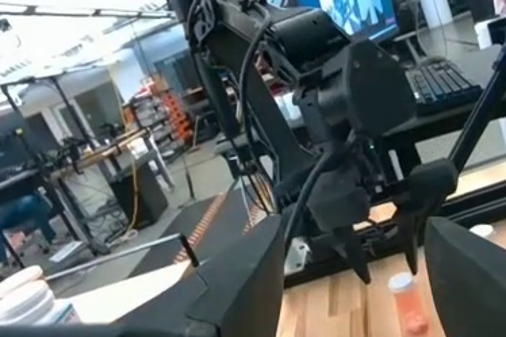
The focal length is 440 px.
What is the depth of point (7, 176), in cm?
363.1
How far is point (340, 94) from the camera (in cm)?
35.2
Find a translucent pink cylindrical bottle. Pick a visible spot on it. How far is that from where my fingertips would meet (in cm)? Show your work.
Where the fingertips would meet: pixel (357, 235), depth ≈ 11.0 cm
Translucent pink cylindrical bottle: pixel (401, 283), depth ≈ 45.1 cm
Ahead = object depth - fingertip depth = 45.1 - 11.0 = 34.1 cm
Right of the fingertips ≈ 7.7 cm
Down from the fingertips ≈ 11.0 cm
Distance = √(ahead² + right² + down²) = √(34.1² + 7.7² + 11.0²) = 36.6 cm
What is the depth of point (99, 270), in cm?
345.4
